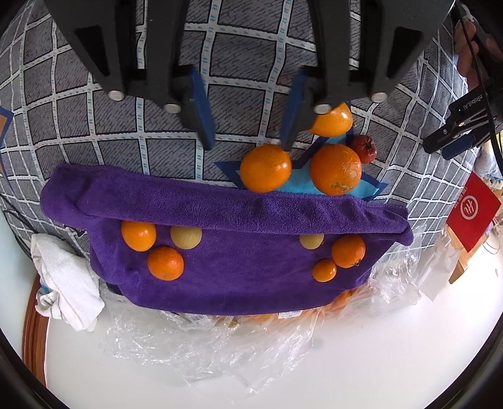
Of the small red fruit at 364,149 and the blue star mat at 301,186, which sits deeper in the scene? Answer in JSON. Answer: {"result": "blue star mat"}
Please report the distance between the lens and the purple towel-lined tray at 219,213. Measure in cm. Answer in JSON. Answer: {"result_cm": 13.4}
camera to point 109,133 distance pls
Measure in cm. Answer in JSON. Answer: {"result_cm": 11.0}
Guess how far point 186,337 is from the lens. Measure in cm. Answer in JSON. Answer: {"result_cm": 27.5}
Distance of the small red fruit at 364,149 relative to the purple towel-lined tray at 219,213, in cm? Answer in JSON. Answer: {"result_cm": 11.9}
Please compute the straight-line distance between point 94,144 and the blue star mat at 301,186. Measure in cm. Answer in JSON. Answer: {"result_cm": 17.5}
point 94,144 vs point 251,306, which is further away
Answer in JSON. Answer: {"result": "point 251,306"}
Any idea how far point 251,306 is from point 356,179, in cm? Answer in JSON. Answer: {"result_cm": 24.6}
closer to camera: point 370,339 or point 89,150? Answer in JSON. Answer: {"result": "point 89,150"}
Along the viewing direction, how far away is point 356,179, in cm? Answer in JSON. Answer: {"result_cm": 12.5}
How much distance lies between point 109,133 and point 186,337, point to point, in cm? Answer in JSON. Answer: {"result_cm": 35.1}
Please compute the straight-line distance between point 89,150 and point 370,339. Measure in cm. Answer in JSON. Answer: {"result_cm": 66.3}
